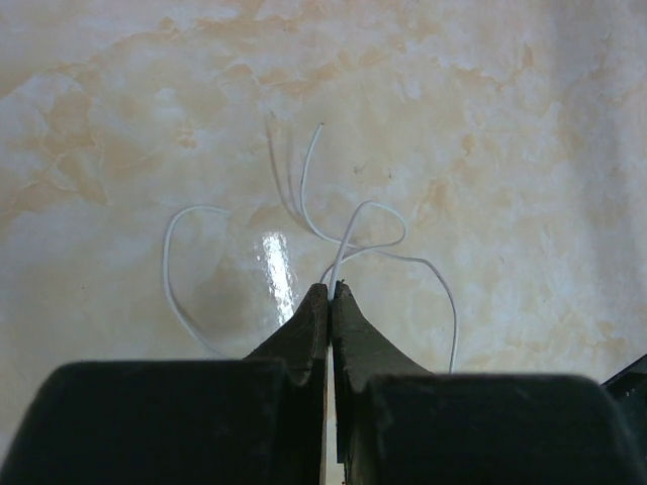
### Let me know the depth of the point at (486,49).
Maybe 0.286m.

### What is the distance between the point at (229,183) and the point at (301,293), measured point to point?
Looks like 0.064m.

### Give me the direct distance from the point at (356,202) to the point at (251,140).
It's about 0.065m.

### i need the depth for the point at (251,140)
The point at (251,140) sits about 0.190m away.

